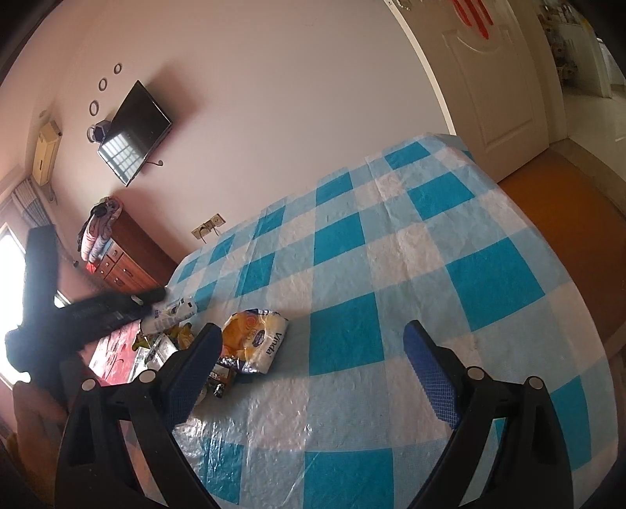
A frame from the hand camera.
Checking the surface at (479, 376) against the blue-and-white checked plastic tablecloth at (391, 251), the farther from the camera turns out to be the blue-and-white checked plastic tablecloth at (391, 251).
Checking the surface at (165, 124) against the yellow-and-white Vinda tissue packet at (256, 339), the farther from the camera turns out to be the surface at (165, 124).
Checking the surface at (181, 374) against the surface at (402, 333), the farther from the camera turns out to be the surface at (402, 333).
